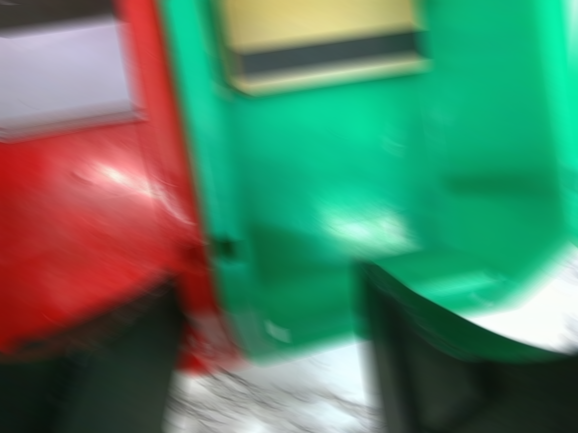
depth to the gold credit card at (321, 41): 17 cm
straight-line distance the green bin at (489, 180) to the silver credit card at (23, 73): 20 cm
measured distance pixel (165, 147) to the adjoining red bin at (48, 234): 11 cm
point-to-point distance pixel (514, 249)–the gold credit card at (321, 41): 12 cm
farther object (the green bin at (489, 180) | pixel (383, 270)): the green bin at (489, 180)
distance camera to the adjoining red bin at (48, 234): 18 cm
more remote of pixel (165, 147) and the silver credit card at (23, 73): the silver credit card at (23, 73)
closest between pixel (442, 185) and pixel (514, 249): pixel (514, 249)
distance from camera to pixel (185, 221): 11 cm
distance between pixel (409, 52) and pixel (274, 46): 6 cm
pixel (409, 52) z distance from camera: 18 cm
